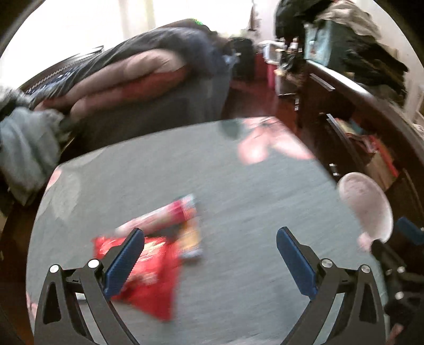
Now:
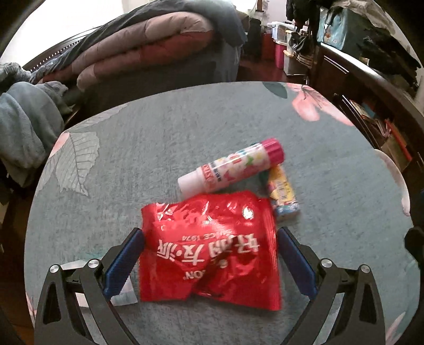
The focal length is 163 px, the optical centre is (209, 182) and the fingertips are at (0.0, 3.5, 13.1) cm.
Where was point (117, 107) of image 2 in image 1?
[97, 151]
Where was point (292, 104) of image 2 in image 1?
[240, 146]
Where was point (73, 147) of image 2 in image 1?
[63, 184]
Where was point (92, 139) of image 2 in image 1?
[77, 180]
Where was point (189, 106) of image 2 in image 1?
[148, 155]
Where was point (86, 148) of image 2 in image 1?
[73, 187]
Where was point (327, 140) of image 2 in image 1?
[264, 183]
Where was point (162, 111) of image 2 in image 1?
[129, 158]
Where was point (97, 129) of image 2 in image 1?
[81, 171]
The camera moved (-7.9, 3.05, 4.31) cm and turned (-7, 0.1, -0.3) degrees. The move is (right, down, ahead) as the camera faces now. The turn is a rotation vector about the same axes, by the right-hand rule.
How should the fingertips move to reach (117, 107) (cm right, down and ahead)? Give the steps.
In image 1: (97, 151)
Lens distortion: too large to triangulate
Depth by eye: about 23.9 cm
Right of the camera: about -16.9 cm
Down from the camera: about -13.6 cm
From the fingertips = (right, down, depth) - fingertips = (-16.9, -13.6, 23.9) - (0.0, 3.5, 13.1) = (-16.9, -17.1, 10.8) cm
If I closed now, would that point be between the fingertips? no
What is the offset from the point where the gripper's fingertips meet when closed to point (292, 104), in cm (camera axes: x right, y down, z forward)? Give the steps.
In image 1: (240, 146)
Lens distortion: too large to triangulate
Depth by eye: about 21.4 cm
Right of the camera: about 13.3 cm
Down from the camera: about -12.4 cm
From the fingertips = (right, down, depth) - fingertips = (13.3, -12.4, 21.4) - (0.0, 3.5, 13.1) = (13.3, -15.9, 8.3) cm
If I closed now, would that point be between the fingertips? no
